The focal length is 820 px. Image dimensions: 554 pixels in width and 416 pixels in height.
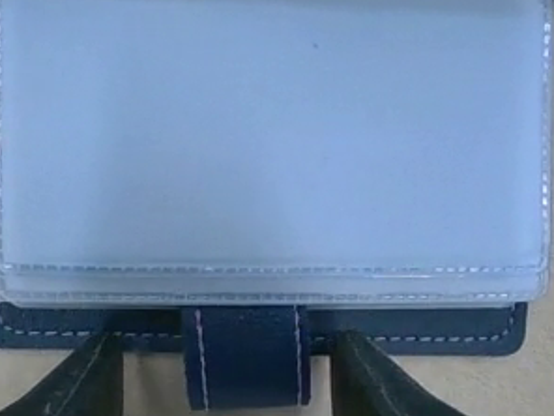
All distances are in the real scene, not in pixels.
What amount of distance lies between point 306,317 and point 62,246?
4.3cm

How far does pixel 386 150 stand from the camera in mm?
140

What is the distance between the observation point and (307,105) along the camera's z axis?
5.43 inches

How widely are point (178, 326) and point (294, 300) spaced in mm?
22

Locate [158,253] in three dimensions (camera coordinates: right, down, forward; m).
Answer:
(-0.020, 0.008, 0.134)

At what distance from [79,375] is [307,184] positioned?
5.0cm

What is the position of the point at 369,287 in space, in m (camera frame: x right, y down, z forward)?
(0.016, 0.014, 0.140)

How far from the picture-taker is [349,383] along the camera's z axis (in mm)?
121

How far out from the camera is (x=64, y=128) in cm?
13.1

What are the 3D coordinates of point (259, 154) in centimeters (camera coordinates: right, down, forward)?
(-0.3, -0.9, 13.7)

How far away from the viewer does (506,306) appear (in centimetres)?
15.6

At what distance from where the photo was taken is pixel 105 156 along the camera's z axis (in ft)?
0.435

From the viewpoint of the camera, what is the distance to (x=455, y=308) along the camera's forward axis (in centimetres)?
15.2

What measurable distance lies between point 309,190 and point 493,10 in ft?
0.146

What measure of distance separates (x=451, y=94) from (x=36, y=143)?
70 millimetres

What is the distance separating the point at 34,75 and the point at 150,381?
0.200ft

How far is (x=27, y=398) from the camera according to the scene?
10.5 centimetres

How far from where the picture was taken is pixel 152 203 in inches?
5.28
